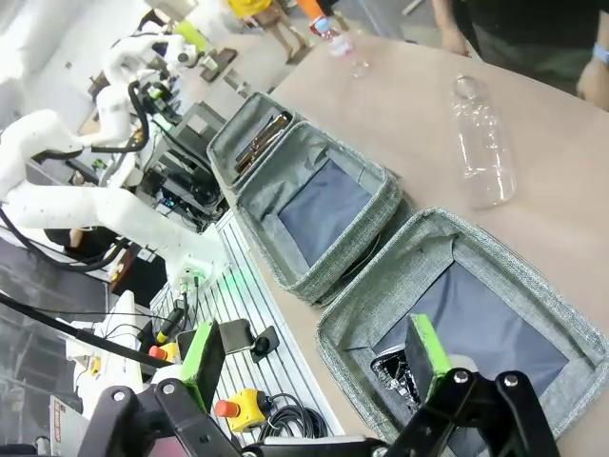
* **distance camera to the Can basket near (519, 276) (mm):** 297
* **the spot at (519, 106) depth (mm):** 454
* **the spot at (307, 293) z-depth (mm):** 494
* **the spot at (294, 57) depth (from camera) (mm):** 3506
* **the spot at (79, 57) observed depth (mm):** 4131
